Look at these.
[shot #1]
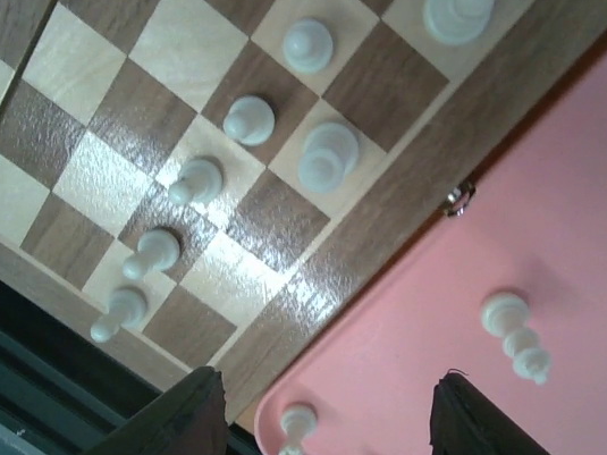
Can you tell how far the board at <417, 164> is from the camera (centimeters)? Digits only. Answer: 15
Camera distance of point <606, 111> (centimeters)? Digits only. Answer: 16
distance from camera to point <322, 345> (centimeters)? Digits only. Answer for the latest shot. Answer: 20
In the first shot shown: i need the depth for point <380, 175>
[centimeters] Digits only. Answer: 16
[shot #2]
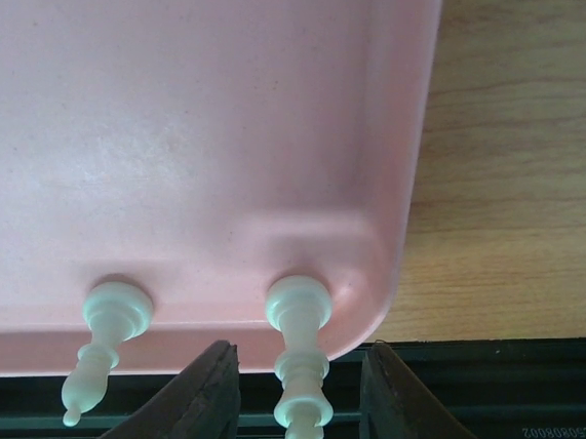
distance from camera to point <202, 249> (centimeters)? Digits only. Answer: 11
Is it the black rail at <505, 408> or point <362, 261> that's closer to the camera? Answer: point <362, 261>
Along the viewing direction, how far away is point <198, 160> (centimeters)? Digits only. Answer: 10
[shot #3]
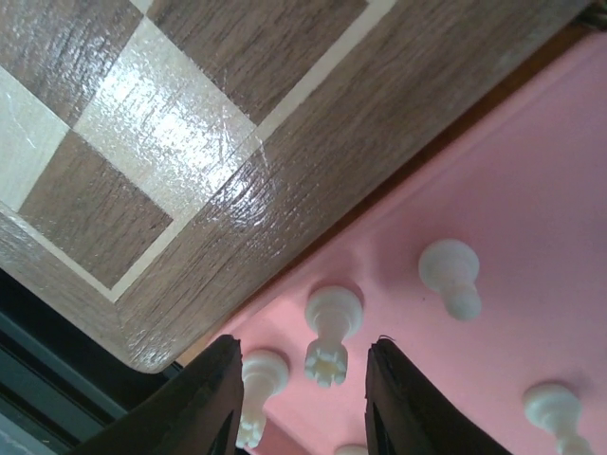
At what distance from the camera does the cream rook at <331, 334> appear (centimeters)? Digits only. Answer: 11
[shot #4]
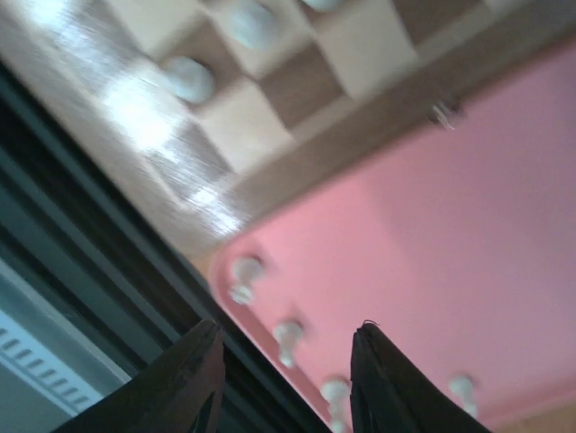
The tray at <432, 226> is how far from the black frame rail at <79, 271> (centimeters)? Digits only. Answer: 22
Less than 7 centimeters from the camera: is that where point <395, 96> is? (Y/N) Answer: N.
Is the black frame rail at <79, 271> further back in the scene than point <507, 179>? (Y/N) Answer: Y.
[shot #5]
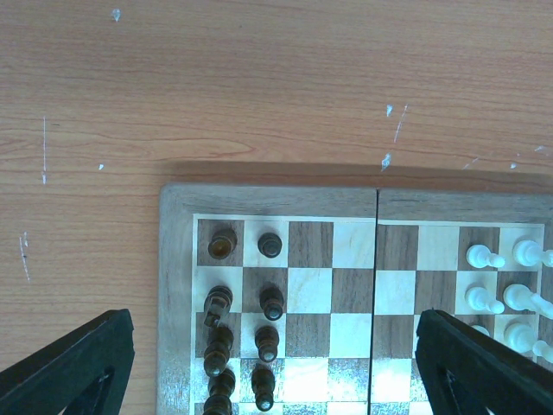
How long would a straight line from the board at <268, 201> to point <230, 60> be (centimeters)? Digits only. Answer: 11
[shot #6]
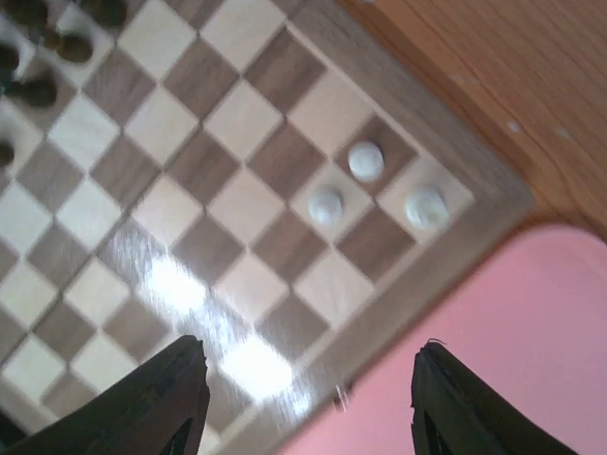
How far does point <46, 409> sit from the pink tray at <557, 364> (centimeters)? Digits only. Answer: 29
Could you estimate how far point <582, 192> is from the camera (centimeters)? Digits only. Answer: 21
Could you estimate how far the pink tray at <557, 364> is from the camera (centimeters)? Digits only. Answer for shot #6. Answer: 22
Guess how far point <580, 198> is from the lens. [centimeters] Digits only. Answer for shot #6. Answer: 21
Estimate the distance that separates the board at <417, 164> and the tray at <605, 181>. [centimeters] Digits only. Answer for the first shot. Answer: 8
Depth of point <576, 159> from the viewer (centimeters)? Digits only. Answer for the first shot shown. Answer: 16
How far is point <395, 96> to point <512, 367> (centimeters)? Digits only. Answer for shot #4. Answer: 21
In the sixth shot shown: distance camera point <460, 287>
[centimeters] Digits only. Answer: 21
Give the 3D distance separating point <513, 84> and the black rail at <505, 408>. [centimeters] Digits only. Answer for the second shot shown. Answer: 13
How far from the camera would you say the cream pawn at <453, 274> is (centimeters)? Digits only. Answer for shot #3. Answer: 10
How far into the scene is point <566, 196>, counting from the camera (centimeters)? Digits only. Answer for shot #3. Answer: 9
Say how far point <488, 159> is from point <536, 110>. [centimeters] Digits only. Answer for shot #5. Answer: 5
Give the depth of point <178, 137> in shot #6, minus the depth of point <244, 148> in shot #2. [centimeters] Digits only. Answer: 11
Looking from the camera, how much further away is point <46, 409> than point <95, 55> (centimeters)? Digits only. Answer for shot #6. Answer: 4
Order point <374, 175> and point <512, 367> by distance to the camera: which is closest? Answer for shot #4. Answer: point <374, 175>
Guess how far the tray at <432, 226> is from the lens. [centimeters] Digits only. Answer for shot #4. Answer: 20
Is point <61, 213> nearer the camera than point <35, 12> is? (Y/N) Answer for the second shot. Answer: N.
